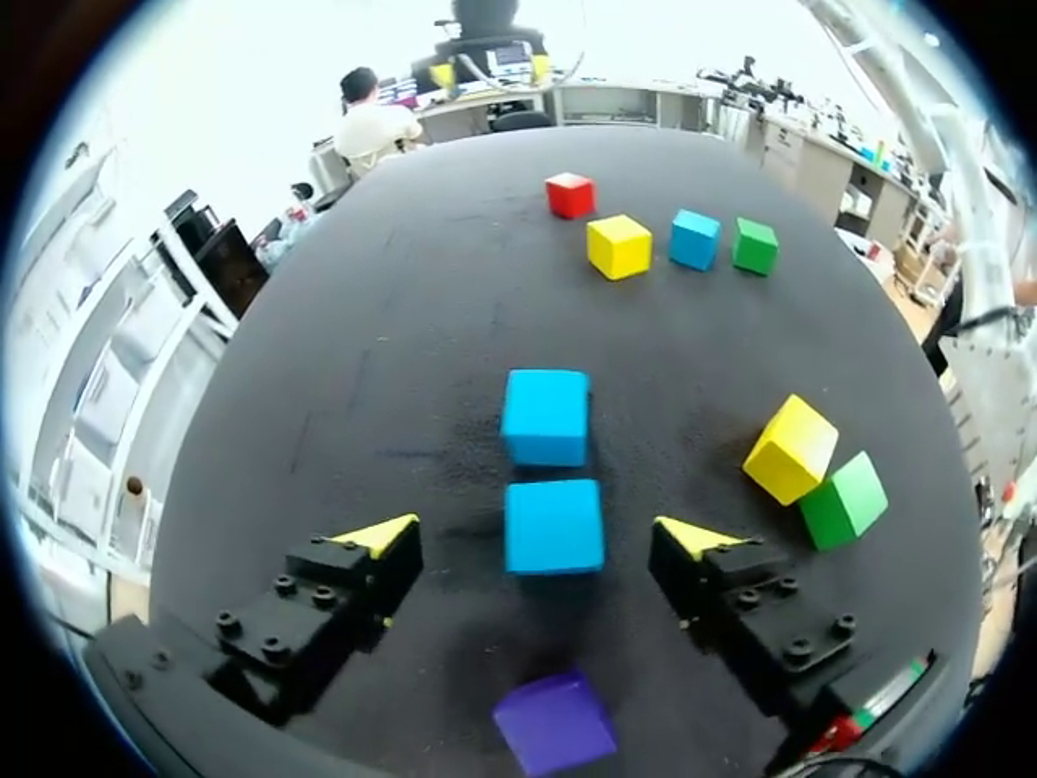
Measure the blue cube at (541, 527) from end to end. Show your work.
Actual span ≈ 3.1 cm
Endpoints: (506, 529), (602, 526)
Apparent span = sqrt((602 - 506)^2 + (529 - 526)^2) = 96 px
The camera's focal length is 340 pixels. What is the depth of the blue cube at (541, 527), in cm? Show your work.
Distance from the camera = focal length * actual span / apparent span = 340 * 3.1 / 96 = 11.0 cm
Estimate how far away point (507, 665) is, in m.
0.101
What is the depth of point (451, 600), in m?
0.118
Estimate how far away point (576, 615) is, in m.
0.111
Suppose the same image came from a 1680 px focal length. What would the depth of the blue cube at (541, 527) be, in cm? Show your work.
Distance from the camera = focal length * actual span / apparent span = 1680 * 3.1 / 96 = 54.2 cm
